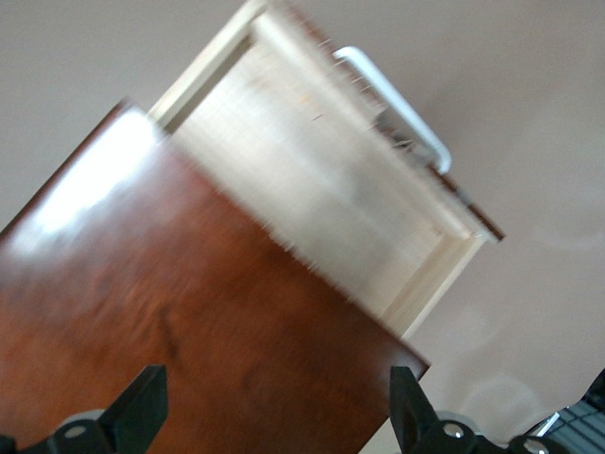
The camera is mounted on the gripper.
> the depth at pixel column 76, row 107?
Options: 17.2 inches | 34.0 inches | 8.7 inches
17.2 inches
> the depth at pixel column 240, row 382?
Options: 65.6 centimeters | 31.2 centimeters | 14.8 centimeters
31.2 centimeters
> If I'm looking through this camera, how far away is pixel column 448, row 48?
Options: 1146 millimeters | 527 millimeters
527 millimeters
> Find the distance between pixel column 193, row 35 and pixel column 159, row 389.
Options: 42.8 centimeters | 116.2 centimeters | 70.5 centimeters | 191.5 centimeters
42.8 centimeters
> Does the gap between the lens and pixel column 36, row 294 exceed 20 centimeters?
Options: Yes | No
Yes
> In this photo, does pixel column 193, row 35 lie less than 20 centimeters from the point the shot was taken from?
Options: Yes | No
No
